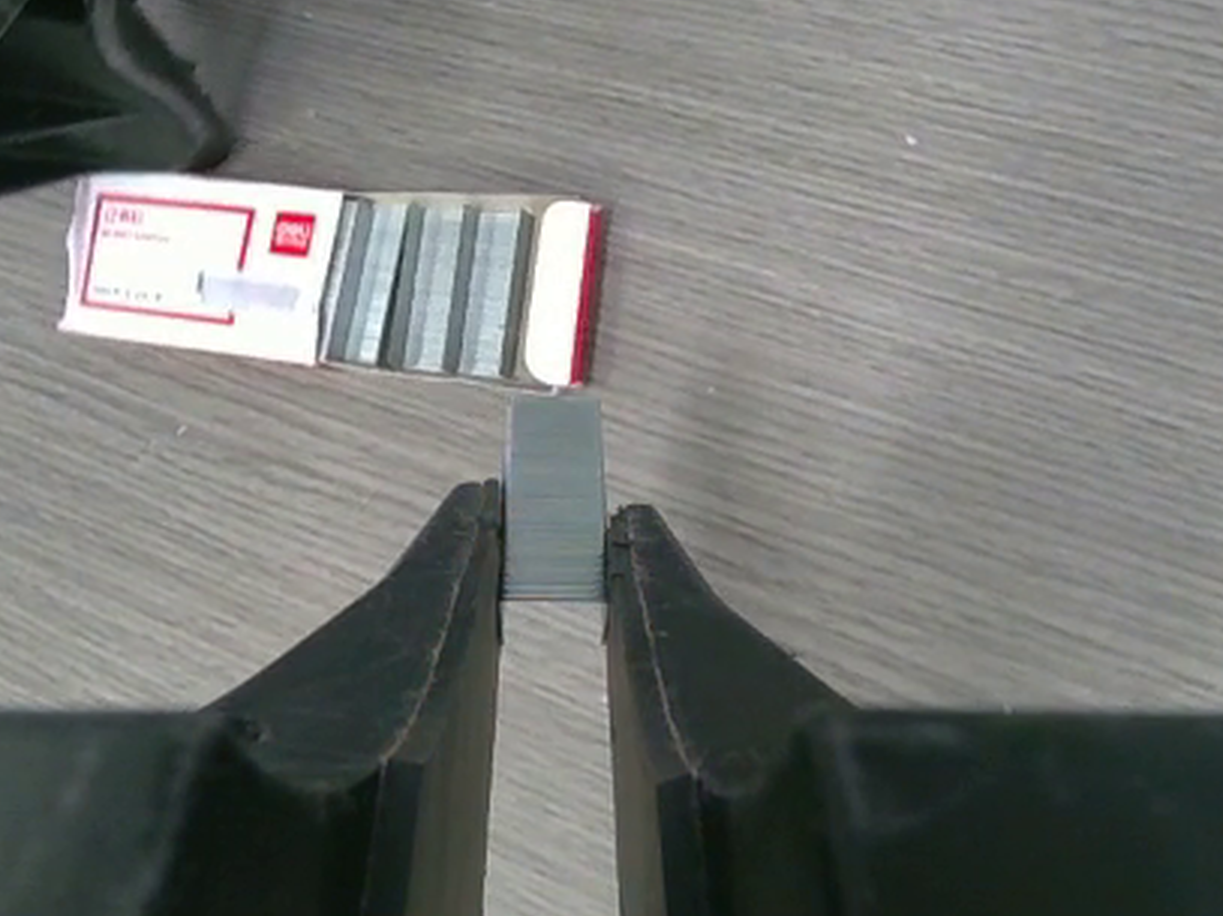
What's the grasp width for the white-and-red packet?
~3.7 cm.
